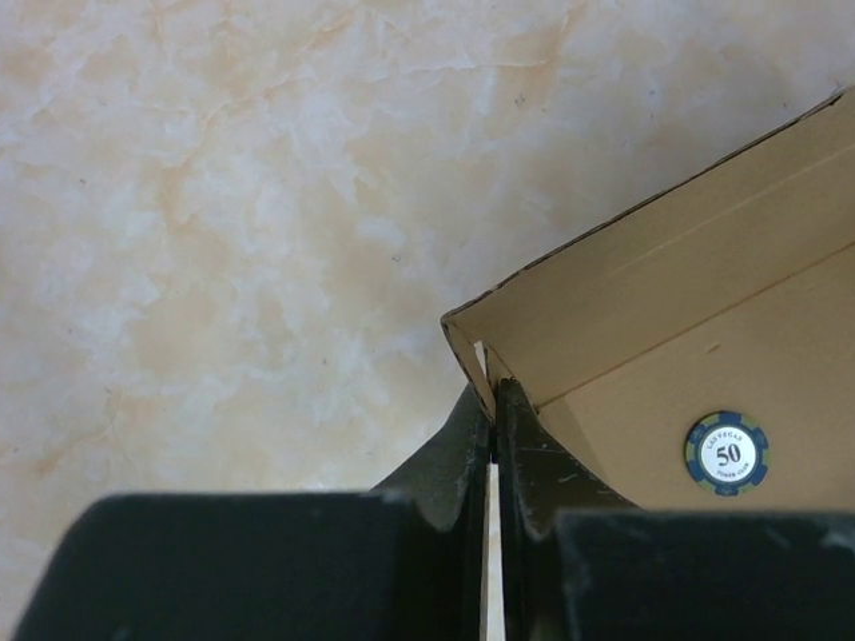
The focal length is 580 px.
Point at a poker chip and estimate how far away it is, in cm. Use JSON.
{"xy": [728, 444], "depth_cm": 27.9}
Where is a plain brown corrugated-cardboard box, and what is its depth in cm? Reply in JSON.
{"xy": [775, 299], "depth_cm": 28.2}
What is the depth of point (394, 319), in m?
0.290
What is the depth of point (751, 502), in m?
0.280
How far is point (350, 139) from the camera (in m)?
0.293
